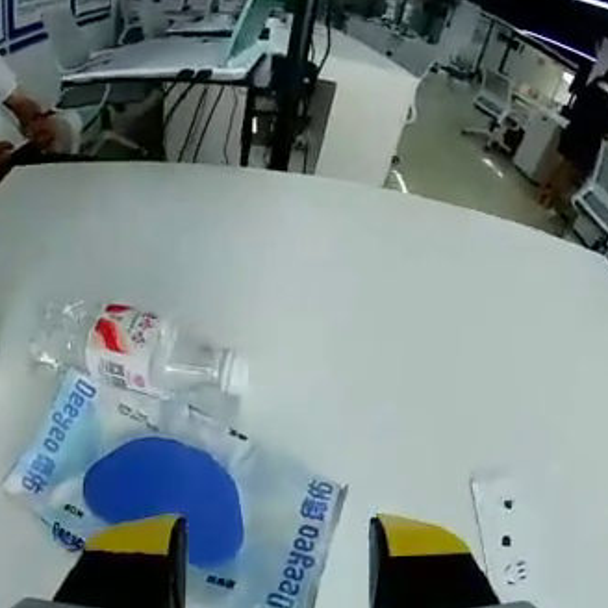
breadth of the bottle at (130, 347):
5.6 centimetres
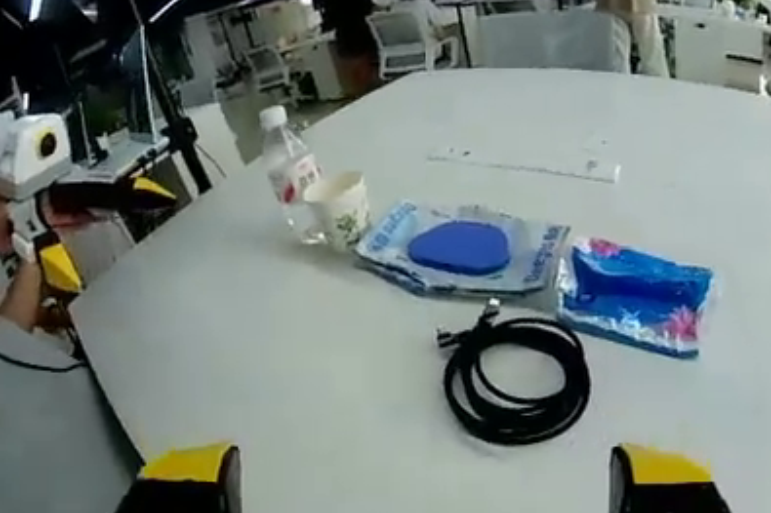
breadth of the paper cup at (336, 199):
5.8 centimetres
